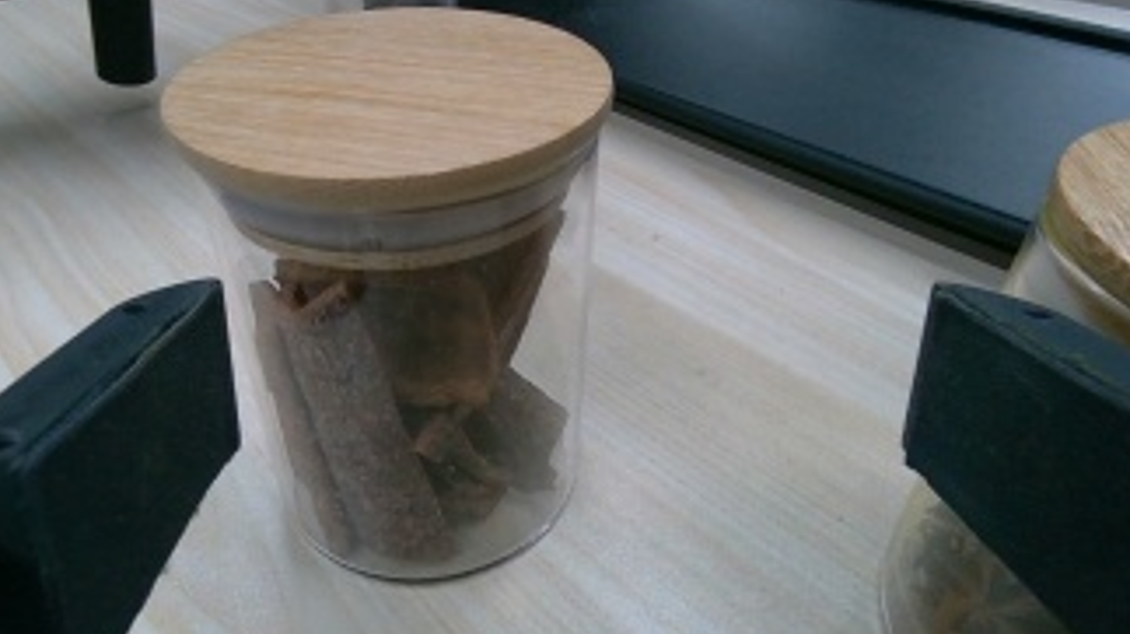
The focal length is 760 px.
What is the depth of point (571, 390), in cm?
14.0
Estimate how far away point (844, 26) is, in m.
0.37
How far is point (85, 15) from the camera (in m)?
0.44
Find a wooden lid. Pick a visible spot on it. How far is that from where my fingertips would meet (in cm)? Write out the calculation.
Where the fingertips would meet: pixel (559, 304), depth: about 11.2 cm
Wooden lid: pixel (393, 110), depth: about 10.8 cm
Forward = object depth - fingertip depth = 10.8 - 11.2 = -0.4 cm
Right of the fingertips: about -2.4 cm
Down from the fingertips: about -2.8 cm
Total distance = sqrt(forward^2 + right^2 + down^2) = sqrt((-0.4)^2 + (-2.4)^2 + (-2.8)^2) = 3.7 cm
